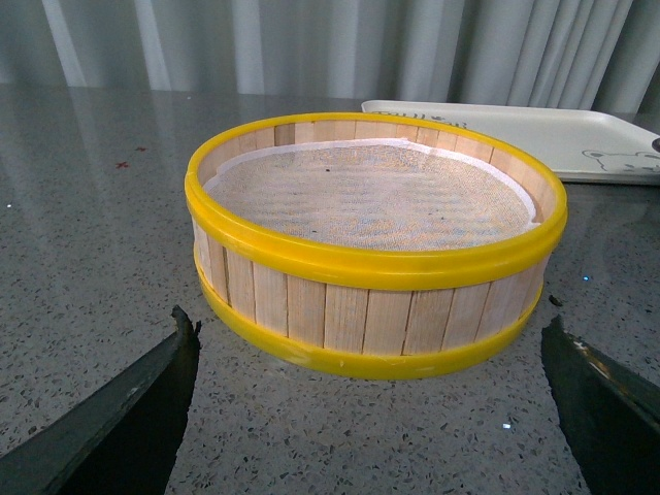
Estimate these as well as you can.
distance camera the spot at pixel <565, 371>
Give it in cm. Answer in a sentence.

The z-distance from the camera to the spot at pixel <565, 371> is 9.0 cm.

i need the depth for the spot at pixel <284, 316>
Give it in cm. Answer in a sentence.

The spot at pixel <284, 316> appears at a camera distance of 18.6 cm.

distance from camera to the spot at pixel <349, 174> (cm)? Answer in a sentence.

The camera sees the spot at pixel <349, 174> at a depth of 33.1 cm.

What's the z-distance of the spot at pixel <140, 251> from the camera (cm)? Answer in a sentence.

The distance from the camera to the spot at pixel <140, 251> is 27.6 cm.

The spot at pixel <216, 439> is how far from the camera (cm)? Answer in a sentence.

The distance from the camera to the spot at pixel <216, 439> is 16.3 cm.

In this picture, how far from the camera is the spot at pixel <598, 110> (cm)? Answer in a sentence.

The camera's distance to the spot at pixel <598, 110> comes out to 72.7 cm.

